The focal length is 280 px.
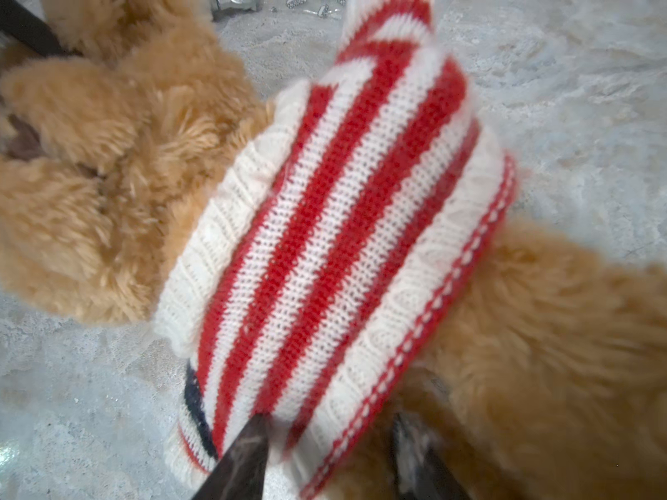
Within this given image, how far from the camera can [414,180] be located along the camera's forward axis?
0.260 ft

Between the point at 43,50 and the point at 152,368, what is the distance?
15.3 centimetres

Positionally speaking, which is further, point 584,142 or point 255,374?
point 584,142

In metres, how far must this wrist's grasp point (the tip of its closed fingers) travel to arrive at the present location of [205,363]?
0.045

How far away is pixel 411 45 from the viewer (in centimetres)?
8.5

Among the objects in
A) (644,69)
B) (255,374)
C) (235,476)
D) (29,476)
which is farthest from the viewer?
(644,69)

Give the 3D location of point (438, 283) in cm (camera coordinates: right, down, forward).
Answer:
(2.9, 0.9, 7.8)

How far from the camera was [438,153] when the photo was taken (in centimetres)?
7.9

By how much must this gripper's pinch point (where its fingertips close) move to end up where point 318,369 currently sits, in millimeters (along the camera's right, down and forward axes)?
(-1, -22, -7)

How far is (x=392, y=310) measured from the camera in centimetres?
8.0

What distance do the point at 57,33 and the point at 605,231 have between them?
269 millimetres

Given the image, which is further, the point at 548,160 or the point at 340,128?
the point at 548,160

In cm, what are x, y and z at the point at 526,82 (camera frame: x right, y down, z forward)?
(13.6, -11.0, 21.2)

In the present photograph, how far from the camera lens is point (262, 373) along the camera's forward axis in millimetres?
87

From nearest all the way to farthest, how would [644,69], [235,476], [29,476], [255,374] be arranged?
[235,476], [255,374], [29,476], [644,69]

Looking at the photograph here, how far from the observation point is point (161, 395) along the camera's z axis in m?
0.164

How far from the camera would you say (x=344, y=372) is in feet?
0.270

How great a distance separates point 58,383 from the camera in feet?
0.568

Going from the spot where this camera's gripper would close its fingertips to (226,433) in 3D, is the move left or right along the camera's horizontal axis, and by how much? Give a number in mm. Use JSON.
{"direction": "left", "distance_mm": 34}

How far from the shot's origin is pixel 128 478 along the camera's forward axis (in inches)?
5.89

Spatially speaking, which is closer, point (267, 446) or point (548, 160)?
point (267, 446)

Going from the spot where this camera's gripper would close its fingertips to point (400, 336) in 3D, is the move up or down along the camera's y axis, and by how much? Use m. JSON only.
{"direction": "up", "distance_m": 0.034}

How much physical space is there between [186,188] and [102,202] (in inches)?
1.09

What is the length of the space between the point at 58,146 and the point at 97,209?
0.023 metres

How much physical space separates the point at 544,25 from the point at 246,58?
23.6cm

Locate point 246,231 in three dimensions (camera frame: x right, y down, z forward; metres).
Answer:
(-0.026, -0.005, 0.081)

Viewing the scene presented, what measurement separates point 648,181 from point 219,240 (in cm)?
24.2
